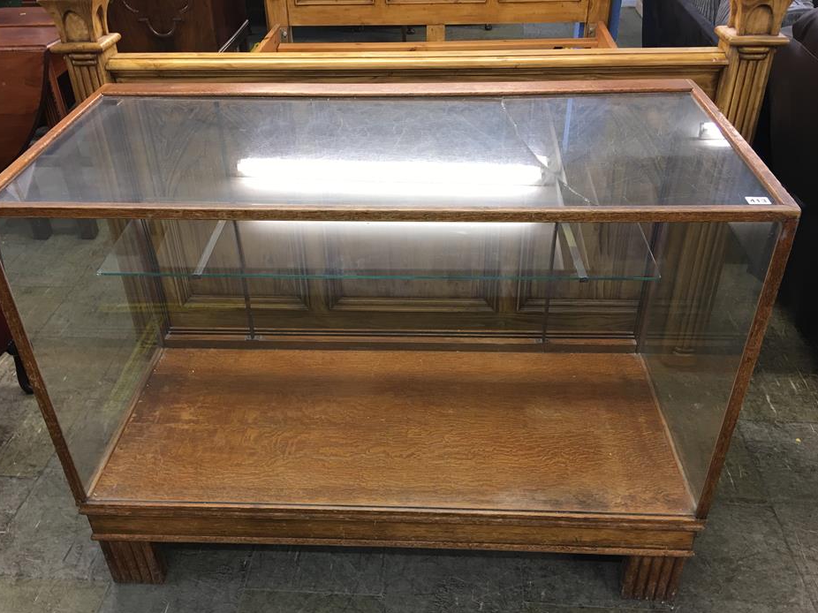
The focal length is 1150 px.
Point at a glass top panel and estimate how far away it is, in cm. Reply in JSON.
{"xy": [390, 152], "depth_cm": 177.3}
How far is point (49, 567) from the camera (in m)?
2.030
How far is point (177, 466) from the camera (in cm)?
194.0
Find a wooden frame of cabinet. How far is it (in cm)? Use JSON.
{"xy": [374, 511], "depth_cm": 184.6}
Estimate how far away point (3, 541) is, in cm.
208.6
